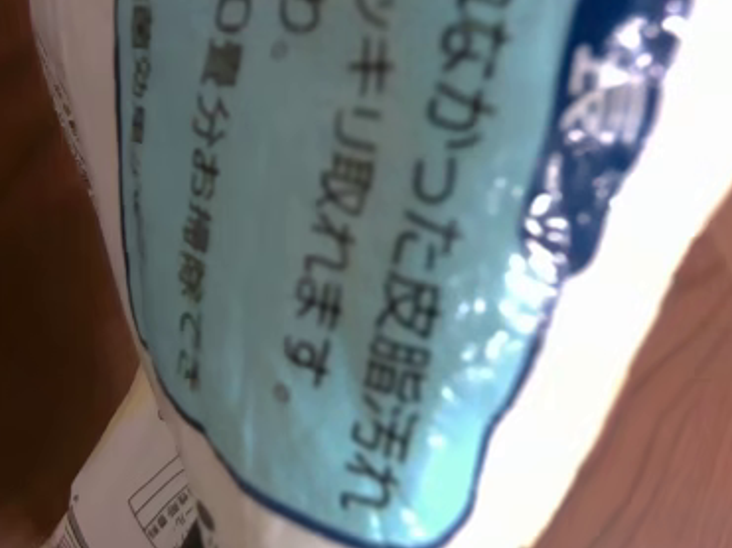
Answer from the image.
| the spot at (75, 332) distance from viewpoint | 19cm |
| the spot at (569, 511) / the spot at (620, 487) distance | 4cm |
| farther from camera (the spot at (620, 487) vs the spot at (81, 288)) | the spot at (620, 487) |
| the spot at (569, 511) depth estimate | 30cm |
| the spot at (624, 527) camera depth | 32cm |
